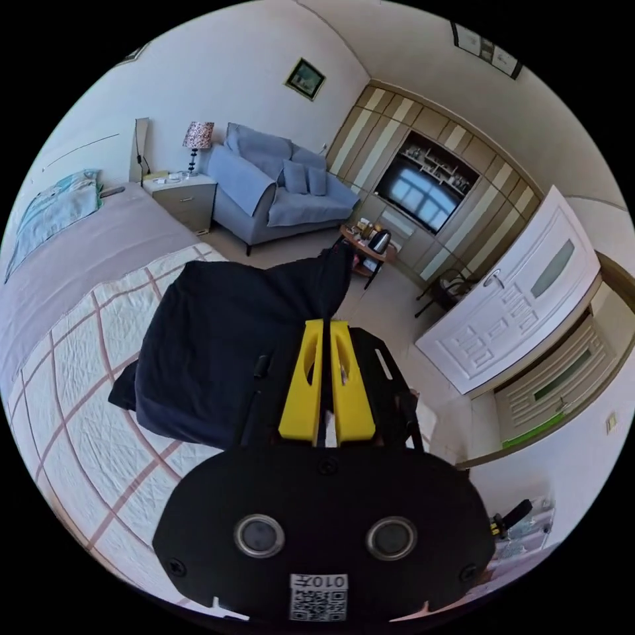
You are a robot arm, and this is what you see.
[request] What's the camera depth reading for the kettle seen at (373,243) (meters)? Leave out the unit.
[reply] 1.58
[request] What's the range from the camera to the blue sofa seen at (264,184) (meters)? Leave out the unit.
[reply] 0.97
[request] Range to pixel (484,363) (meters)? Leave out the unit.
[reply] 1.34
